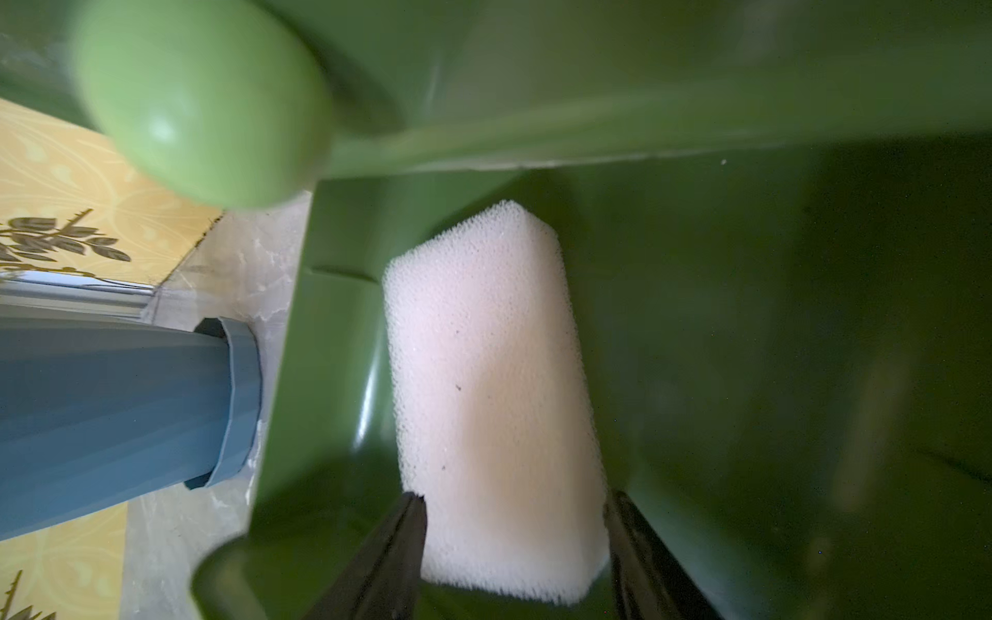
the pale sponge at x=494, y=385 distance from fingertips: 4 cm.
